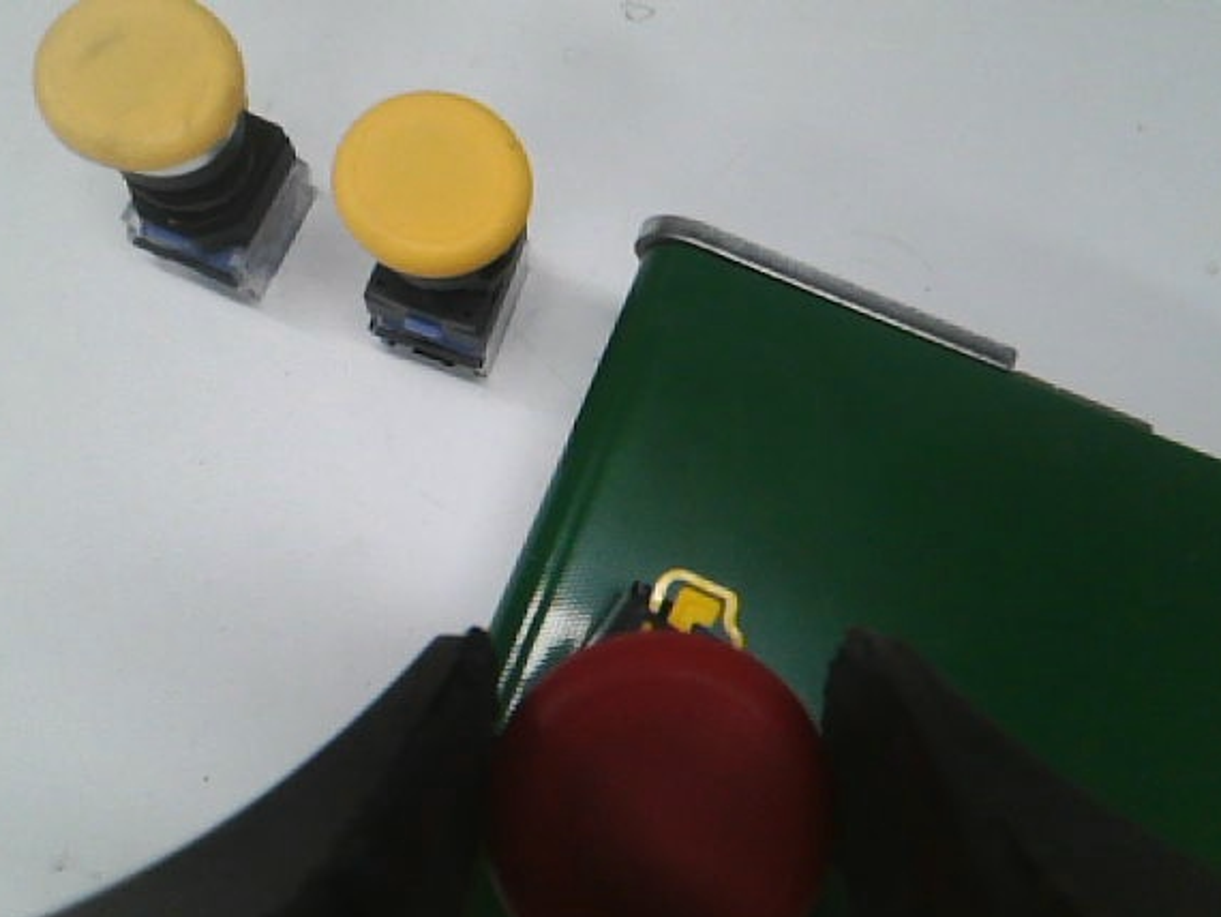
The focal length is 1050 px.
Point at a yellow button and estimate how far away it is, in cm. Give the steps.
Position in the image: (431, 170)
Edge pixels: (364, 115), (502, 253)
Size in pixels = √((502 - 364)² + (253 - 115)²) = 195 px
Real size ≈ 3.8 cm
Distance from the camera = focal length × real size / size in pixels = 1050 × 3.8 / 195 = 20.5 cm
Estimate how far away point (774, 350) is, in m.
0.214
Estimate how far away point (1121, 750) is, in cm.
20.7
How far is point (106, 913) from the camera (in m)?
0.067
